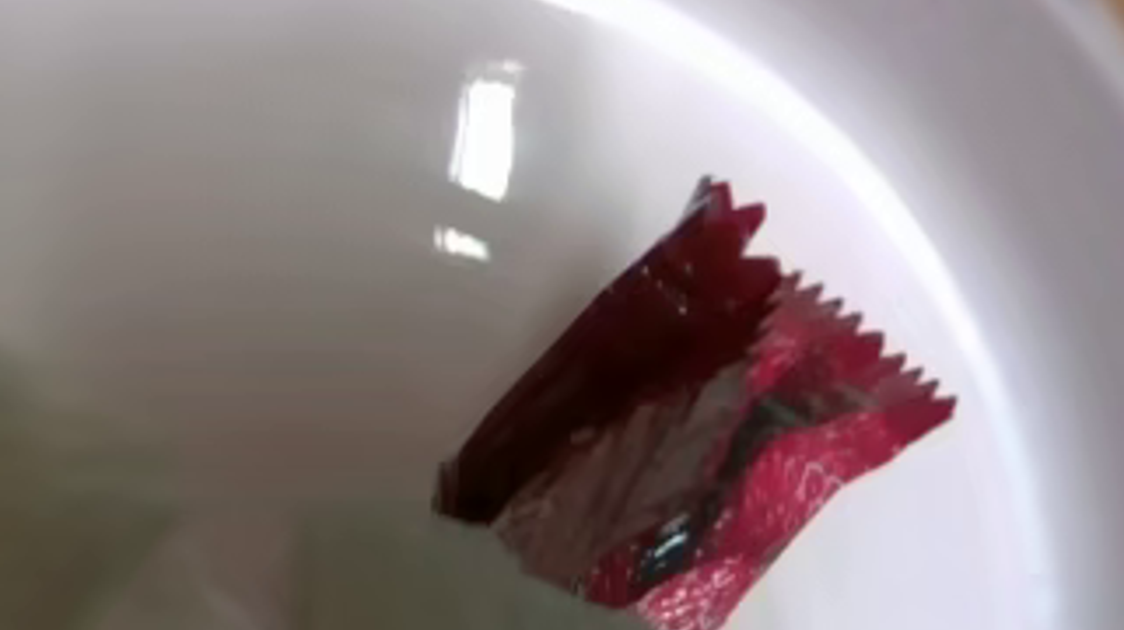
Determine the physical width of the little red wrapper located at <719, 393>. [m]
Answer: 0.035 meters
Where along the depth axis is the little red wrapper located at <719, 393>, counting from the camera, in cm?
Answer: 9.6 centimeters
